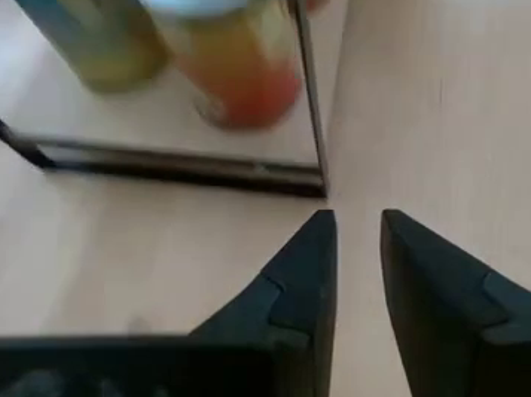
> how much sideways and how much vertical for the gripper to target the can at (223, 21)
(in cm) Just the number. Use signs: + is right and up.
-5.0, 3.8
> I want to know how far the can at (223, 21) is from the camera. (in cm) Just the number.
19.9
